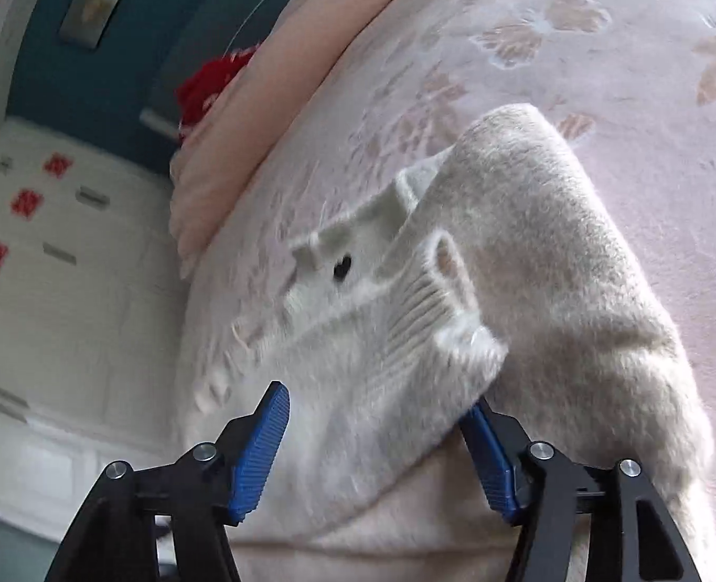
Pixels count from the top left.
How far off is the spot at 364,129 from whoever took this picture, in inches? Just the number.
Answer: 12.3
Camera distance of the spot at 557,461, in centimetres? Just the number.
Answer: 5.9
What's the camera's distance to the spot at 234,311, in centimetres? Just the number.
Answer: 44.7
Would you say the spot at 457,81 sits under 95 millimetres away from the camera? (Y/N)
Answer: N.
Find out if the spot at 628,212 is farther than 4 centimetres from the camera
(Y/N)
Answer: Y.
